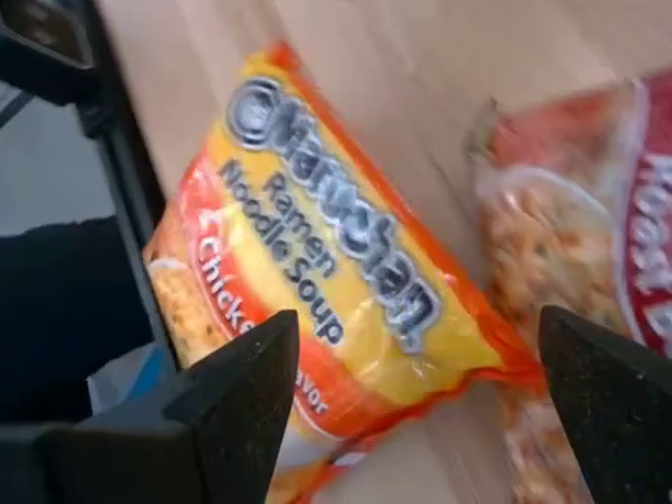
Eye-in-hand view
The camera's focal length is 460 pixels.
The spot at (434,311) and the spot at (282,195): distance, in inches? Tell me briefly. About 2.4 in, straight-line.
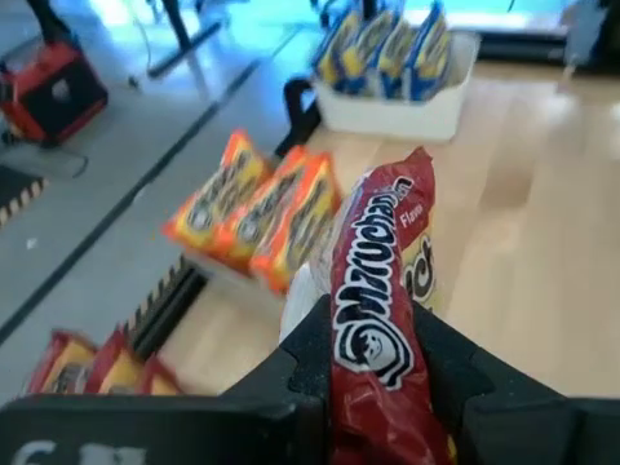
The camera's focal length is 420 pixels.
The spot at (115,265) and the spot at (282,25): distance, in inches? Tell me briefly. About 84.6 in, straight-line.
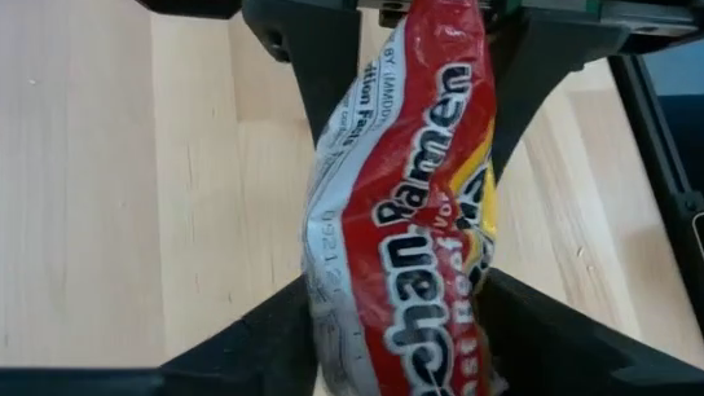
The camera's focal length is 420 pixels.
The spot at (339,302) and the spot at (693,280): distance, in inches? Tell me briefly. About 12.3 in, straight-line.
